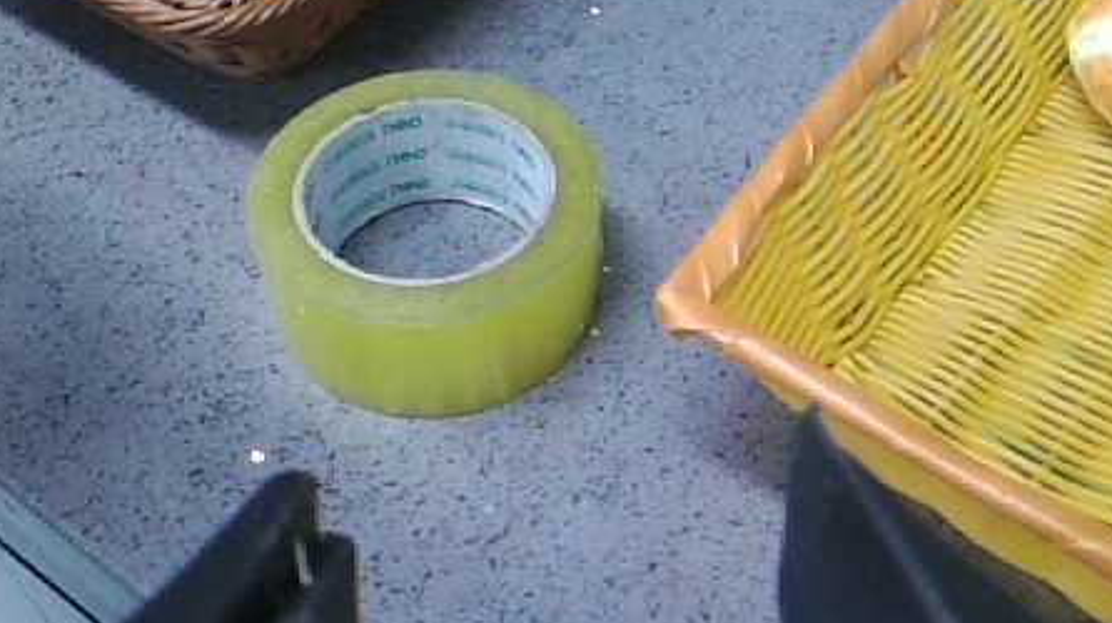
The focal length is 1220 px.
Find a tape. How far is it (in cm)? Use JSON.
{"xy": [452, 342], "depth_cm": 35.4}
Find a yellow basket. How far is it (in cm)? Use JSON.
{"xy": [1045, 320], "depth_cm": 38.7}
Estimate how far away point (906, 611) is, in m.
0.082
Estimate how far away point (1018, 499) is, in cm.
27.4
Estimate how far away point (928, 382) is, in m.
0.369
